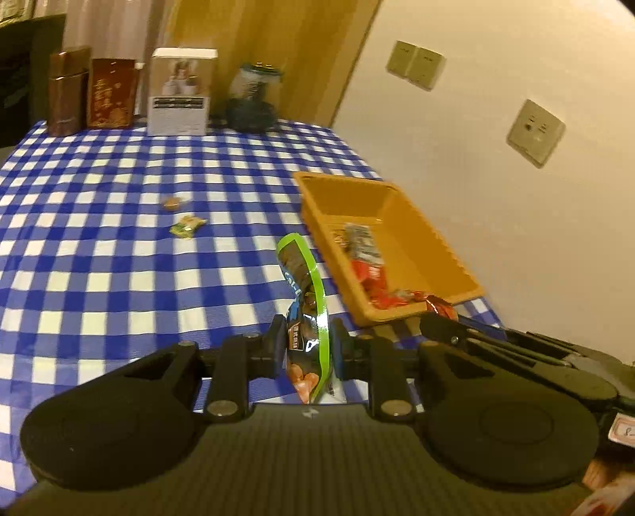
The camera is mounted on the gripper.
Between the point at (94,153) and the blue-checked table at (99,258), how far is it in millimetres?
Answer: 284 mm
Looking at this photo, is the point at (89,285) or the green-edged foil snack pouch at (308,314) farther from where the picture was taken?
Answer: The point at (89,285)
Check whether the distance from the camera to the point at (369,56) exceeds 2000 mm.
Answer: Nope
